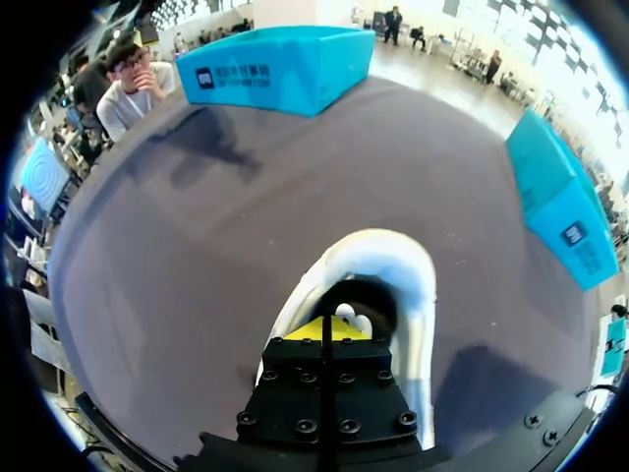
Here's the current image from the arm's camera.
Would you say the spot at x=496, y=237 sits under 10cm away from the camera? No
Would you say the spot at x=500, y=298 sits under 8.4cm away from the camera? No
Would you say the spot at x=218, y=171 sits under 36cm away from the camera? Yes
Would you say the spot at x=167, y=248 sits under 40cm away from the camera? Yes
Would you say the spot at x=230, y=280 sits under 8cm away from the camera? No
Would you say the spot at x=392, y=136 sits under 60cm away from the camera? Yes
